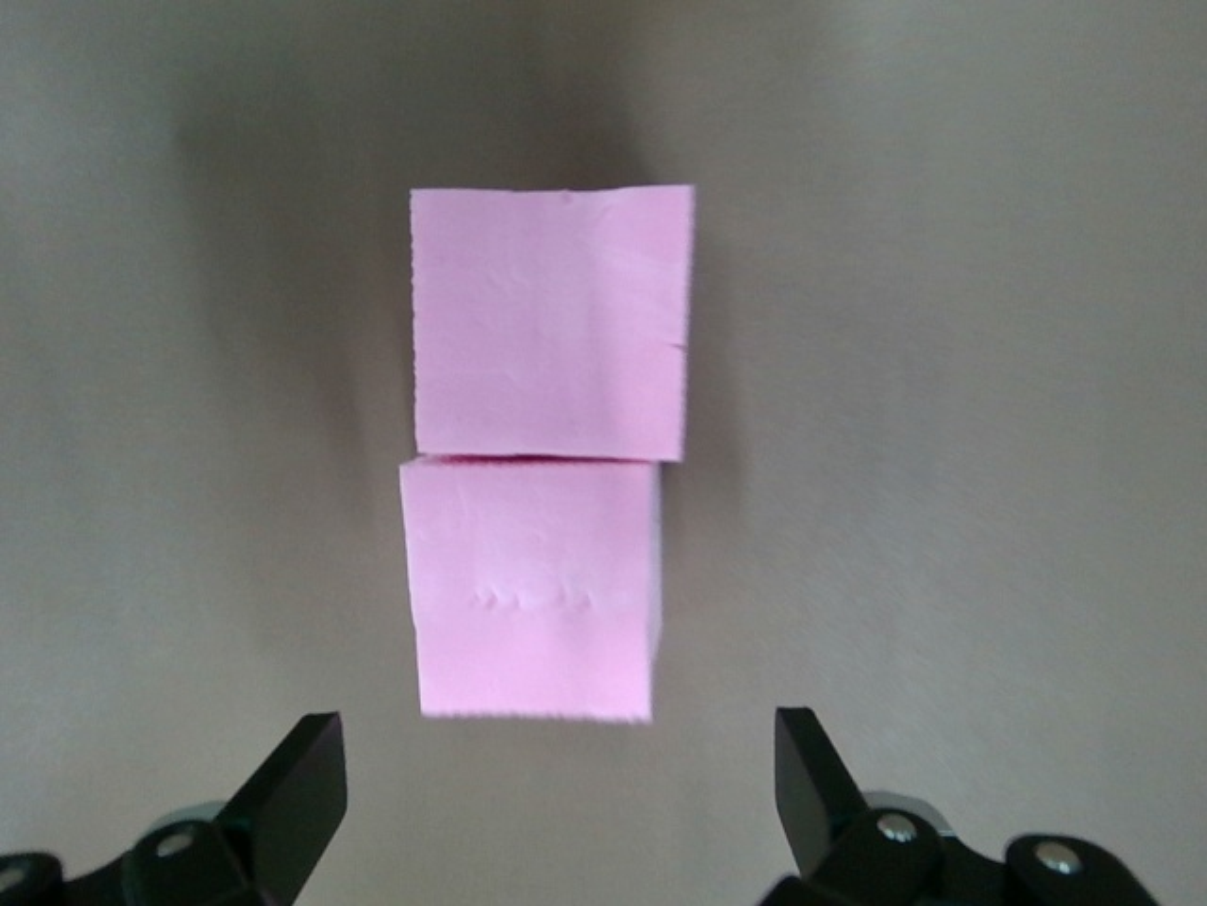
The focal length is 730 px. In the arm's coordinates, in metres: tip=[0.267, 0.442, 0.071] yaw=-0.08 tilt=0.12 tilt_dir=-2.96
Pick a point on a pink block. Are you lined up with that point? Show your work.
Pink block: pixel (551, 293)
Going straight down, the gripper lands at: (566, 702)
Error right in the picture ≈ -0.001 m
Error up in the picture ≈ 0.094 m
Picture right, in the arm's axes = (cos(yaw), sin(yaw)) = (cos(-0.08), sin(-0.08)) = (0.997, -0.080)
Picture up, in the arm's axes = (-sin(yaw), cos(yaw)) = (0.080, 0.997)
Move = error right · picture right + error up · picture up = -0.001 · (0.997, -0.080) + 0.094 · (0.080, 0.997) = (0.007, 0.094) m
New position = tip + move = (0.267, 0.442) + (0.007, 0.094) = (0.274, 0.536) m
Length of the move = √(0.007² + 0.094²) = 0.094 m
Lined up (within 0.02 m)? 0.094 ≥ 0.02, so no
